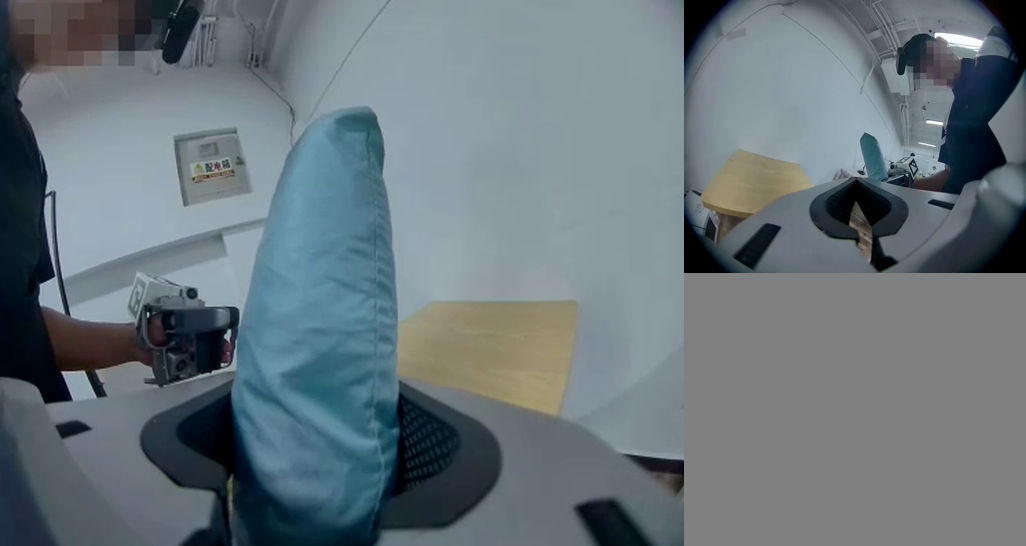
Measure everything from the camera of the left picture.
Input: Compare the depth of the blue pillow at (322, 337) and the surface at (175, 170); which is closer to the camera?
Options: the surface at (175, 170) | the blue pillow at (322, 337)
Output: the blue pillow at (322, 337)
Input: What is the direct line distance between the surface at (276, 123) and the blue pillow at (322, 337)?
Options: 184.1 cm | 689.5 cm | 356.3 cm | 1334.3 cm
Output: 184.1 cm
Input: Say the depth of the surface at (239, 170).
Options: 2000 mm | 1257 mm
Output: 1257 mm
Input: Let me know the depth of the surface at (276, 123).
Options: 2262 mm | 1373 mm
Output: 1373 mm
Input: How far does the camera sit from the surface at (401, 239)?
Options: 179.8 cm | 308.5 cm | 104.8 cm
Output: 104.8 cm
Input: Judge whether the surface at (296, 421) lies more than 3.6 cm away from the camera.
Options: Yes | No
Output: Yes
